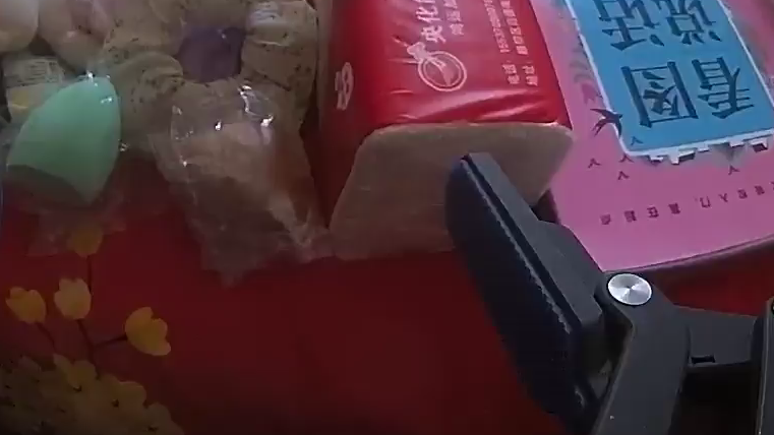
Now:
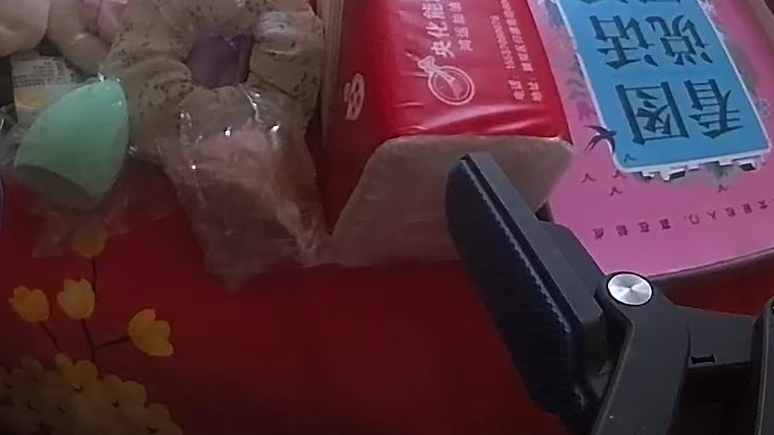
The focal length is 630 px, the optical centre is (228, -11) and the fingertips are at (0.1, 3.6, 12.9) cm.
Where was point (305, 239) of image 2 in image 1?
[300, 233]
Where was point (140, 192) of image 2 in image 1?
[135, 189]
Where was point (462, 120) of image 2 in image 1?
[454, 107]
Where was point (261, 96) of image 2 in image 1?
[253, 88]
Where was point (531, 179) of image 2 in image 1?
[530, 167]
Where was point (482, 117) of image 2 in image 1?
[475, 103]
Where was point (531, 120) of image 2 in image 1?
[527, 105]
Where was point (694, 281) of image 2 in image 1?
[705, 268]
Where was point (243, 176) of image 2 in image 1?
[235, 170]
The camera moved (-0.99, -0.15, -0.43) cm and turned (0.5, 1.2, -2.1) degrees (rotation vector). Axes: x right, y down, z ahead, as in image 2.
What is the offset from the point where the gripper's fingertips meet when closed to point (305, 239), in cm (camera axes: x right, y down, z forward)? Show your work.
Match in image 1: (300, 233)
Lens distortion: significant, but it mostly cancels in the depth
Without the rotation = (300, 233) rotated by (-0.5, -1.2, 2.1) degrees = (278, 241)
Disparity in x = 278 - 305 = -27 px
Pixels from centre = 278 - 228 = 50 px
Depth = (focal length * move right - pixels from centre * move ahead) / disparity = (630 * (-0.99) - 50 * (-0.43)) / (-27) = (-623.7 - (-21.5)) / (-27) = -602.2 / (-27) = 22.3 cm
Right of the camera: about 2.9 cm
Down from the camera: about 9.4 cm
Offset = (right, down, depth) - fingertips = (2.9, 9.4, 22.3) - (0.1, 3.6, 12.9) = (2.8, 5.8, 9.4) cm
Would closing now pinch that exact spot? no
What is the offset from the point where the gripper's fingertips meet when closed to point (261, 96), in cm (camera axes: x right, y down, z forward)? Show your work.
Match in image 1: (253, 88)
Lens distortion: small
Without the rotation = (253, 88) rotated by (-0.5, -1.2, 2.1) degrees = (236, 94)
Disparity in x = 236 - 261 = -25 px
Pixels from centre = 236 - 228 = 8 px
Depth = (focal length * move right - pixels from centre * move ahead) / disparity = (630 * (-0.99) - 8 * (-0.43)) / (-25) = (-623.7 - (-3.44)) / (-25) = -620.26 / (-25) = 24.8 cm
Right of the camera = (x - centre x) * depth / focal length = (261 - 228) * 24.8 / 630 = 1.3 cm
Down from the camera = (y - centre y) * depth / focal length = (96 - (-11)) * 24.8 / 630 = 4.2 cm
Offset = (right, down, depth) - fingertips = (1.3, 4.2, 24.8) - (0.1, 3.6, 12.9) = (1.2, 0.6, 11.9) cm
Would closing now pinch that exact spot? no
